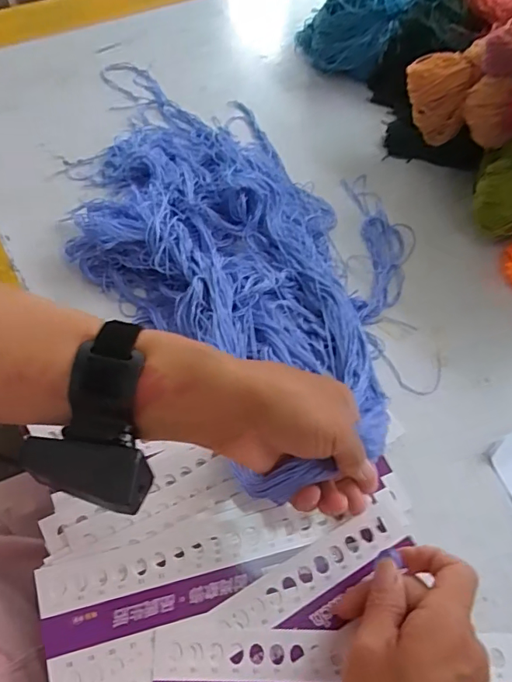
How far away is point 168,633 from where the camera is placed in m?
0.30

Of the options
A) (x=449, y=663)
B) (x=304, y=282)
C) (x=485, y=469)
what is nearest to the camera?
(x=449, y=663)

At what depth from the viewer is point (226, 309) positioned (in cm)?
41.6

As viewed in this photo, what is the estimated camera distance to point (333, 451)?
285mm

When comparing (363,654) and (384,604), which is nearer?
(363,654)

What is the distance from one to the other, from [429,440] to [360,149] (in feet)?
1.14

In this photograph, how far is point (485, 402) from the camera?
0.43 meters

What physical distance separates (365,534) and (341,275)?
239mm

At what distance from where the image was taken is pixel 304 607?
1.061 feet

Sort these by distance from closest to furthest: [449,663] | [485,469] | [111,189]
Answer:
1. [449,663]
2. [485,469]
3. [111,189]

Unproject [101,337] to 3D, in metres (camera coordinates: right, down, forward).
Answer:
(-0.084, -0.001, 0.264)

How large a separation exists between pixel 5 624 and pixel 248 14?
831 millimetres

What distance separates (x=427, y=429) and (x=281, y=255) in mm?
202

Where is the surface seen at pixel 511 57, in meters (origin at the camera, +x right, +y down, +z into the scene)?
(0.221, -0.244, 0.486)

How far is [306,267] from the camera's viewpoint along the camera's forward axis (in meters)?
0.46

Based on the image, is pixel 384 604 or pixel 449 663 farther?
pixel 384 604

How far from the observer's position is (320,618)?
32.1cm

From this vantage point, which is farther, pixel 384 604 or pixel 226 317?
pixel 226 317

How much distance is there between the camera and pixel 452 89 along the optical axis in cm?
53.5

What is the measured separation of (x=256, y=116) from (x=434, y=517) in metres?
0.47

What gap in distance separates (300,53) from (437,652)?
679 millimetres

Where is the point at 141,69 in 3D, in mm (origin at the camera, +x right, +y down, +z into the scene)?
(-141, -324, 629)

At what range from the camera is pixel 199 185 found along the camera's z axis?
0.51 m
